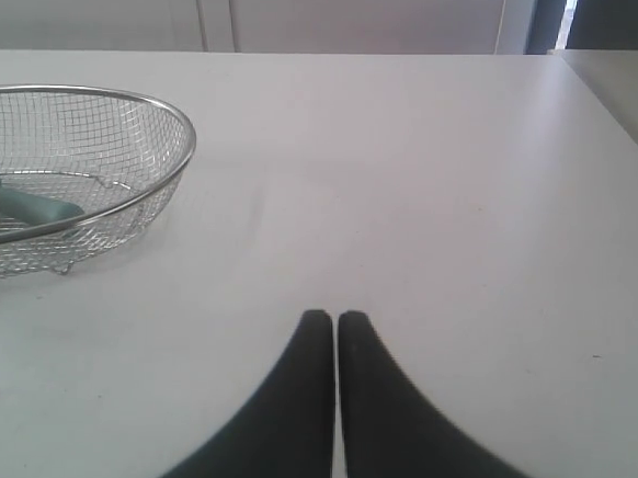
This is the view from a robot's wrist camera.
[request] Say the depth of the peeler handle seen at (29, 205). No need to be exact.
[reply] 15 inches
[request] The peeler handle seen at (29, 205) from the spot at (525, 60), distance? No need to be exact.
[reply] 23 inches
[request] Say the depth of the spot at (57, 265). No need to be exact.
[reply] 14 inches
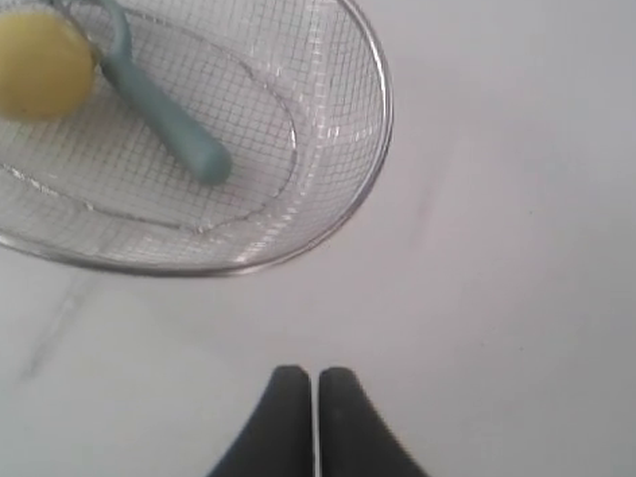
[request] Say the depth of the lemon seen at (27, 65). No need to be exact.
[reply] 14 inches
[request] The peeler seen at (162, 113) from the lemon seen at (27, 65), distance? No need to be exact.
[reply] 3 inches
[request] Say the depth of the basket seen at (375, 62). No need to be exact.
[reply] 14 inches
